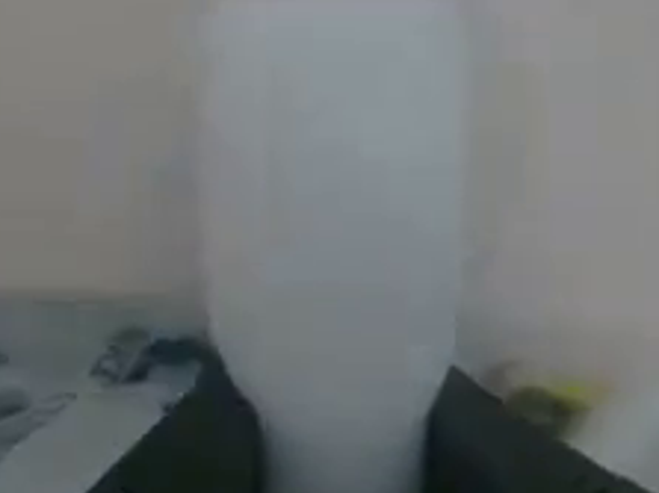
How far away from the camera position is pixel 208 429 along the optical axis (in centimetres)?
8.4

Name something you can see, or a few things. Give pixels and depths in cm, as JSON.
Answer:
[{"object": "white tube", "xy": [329, 293], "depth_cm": 8.8}]

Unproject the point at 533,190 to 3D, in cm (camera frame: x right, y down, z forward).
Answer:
(4.4, -1.2, 21.7)

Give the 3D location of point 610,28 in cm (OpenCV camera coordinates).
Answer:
(6.2, -4.9, 22.3)

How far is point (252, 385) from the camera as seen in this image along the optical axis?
0.089 m

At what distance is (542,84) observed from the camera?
0.718 ft

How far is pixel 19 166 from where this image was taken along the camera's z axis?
0.609 ft

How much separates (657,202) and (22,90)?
0.142 meters

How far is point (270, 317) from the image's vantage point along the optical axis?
0.290 feet

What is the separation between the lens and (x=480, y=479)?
7.7 cm

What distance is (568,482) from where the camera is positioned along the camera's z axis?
0.077 meters

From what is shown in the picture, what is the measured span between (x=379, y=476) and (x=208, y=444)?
0.018 meters

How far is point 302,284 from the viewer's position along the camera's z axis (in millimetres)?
88

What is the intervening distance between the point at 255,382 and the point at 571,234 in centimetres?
14.4
